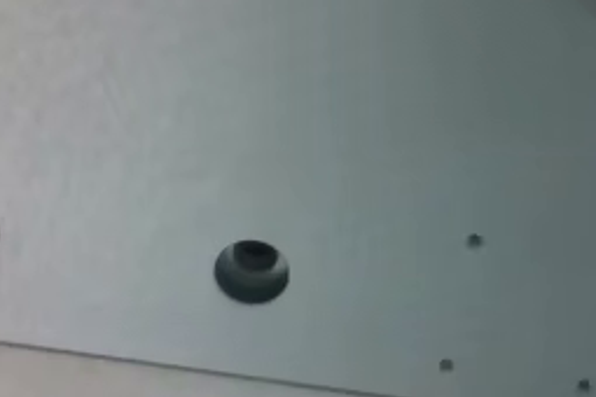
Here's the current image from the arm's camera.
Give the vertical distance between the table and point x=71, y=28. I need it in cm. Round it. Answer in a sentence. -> Point x=71, y=28 is 0 centimetres above the table.
